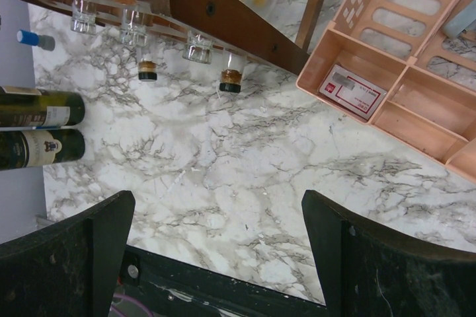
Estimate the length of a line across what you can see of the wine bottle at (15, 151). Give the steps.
Actual size ~ 6.8 cm
Edge pixels: (15, 131), (16, 168)
Size in pixels = sqrt((16 - 15)**2 + (168 - 131)**2) = 37 px
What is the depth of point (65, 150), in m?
0.59
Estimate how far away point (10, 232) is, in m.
0.72
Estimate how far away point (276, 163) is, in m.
0.41
